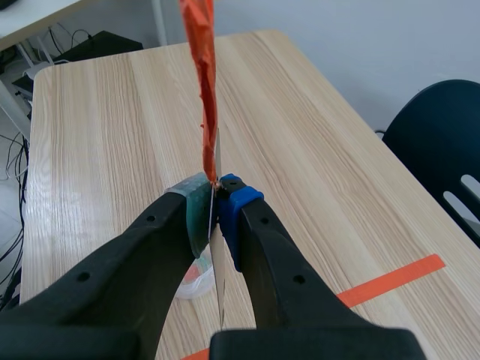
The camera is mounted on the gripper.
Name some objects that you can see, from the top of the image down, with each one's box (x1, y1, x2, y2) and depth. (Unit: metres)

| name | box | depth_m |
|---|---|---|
| dark blue plastic chair | [382, 80, 480, 247] | 0.546 |
| clear plastic cup | [176, 245, 214, 299] | 0.379 |
| orange tape strip | [183, 254, 446, 360] | 0.378 |

